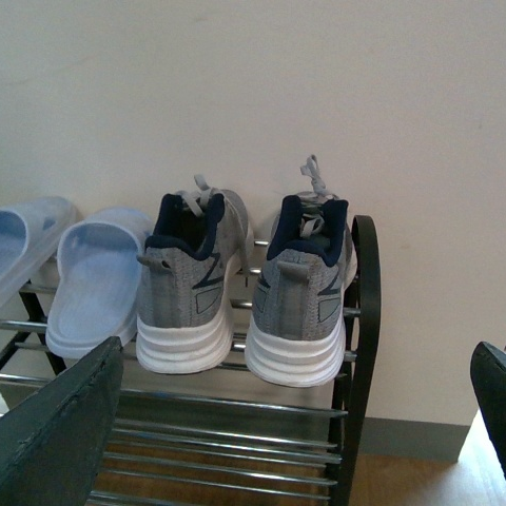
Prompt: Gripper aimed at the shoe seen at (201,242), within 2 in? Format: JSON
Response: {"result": false}

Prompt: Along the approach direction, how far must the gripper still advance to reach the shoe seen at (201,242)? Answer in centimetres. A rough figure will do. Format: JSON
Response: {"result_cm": 26}

